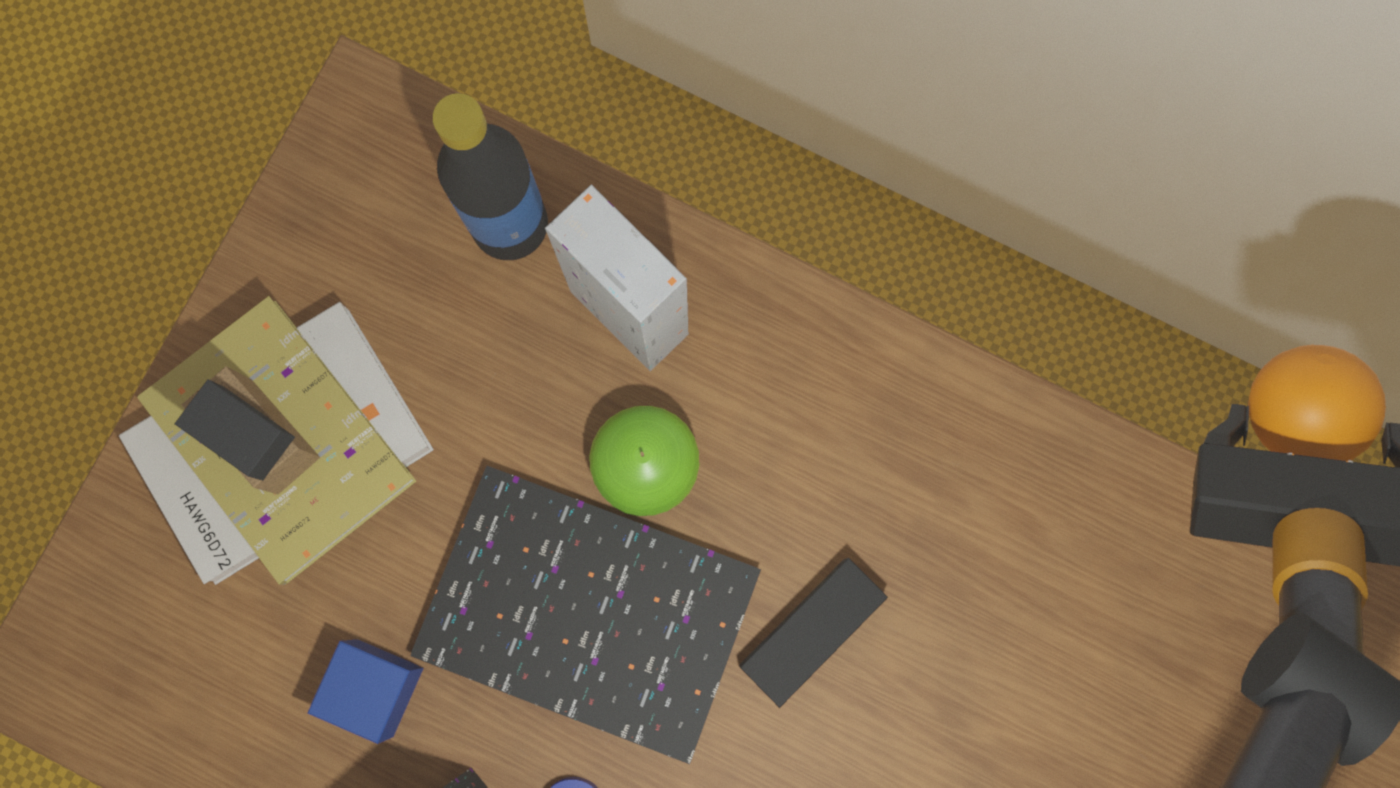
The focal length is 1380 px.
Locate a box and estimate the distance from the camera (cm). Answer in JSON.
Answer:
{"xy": [621, 277], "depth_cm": 87.0}

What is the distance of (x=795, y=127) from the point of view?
1769 mm

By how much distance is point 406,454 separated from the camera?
3.314 feet

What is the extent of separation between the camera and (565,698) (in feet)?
3.244

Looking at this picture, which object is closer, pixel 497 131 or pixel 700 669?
pixel 497 131

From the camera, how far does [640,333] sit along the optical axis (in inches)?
35.76

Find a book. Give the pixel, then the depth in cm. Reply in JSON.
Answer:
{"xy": [587, 614], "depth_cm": 99.8}

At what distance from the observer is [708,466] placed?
1.034 meters

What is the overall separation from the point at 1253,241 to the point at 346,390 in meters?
0.952

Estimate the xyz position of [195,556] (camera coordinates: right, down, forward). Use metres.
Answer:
(-0.364, 0.117, 0.998)

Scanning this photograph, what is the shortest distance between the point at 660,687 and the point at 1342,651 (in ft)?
1.510

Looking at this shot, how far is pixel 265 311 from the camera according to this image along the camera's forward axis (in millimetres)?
1010

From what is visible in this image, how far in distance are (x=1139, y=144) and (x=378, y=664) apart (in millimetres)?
883

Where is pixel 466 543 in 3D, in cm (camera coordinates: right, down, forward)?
(-17.0, 10.9, 100.6)

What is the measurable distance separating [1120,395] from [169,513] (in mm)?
1206

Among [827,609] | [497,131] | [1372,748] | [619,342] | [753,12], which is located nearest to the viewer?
[1372,748]

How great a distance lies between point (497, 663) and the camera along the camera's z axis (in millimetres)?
993

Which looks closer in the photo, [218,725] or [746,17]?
[218,725]

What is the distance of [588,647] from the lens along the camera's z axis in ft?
3.263
